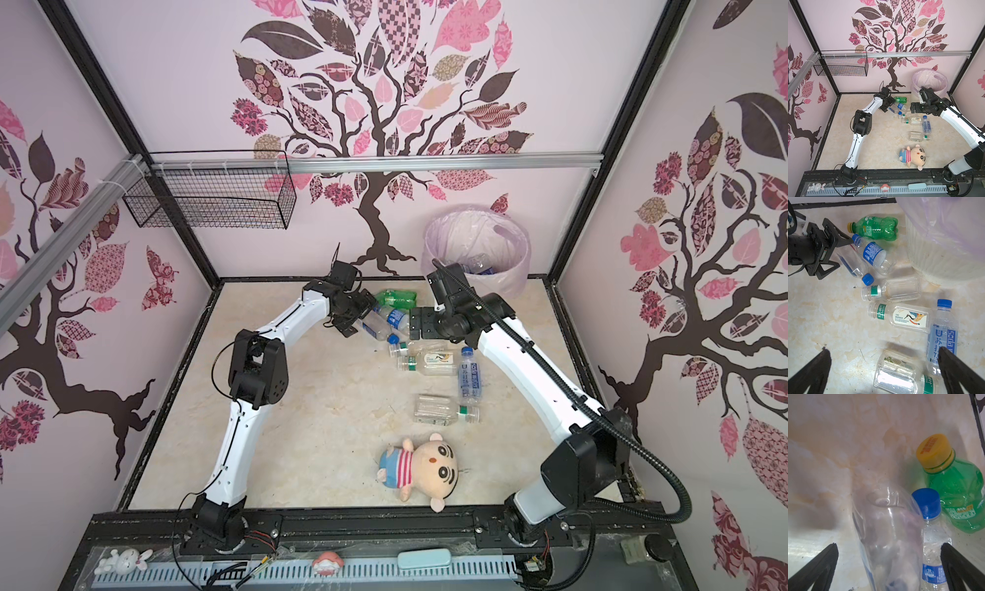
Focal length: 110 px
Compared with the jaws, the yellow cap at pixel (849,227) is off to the left.
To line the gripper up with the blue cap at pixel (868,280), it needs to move 0.042m left.
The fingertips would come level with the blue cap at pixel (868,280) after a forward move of 0.235m.
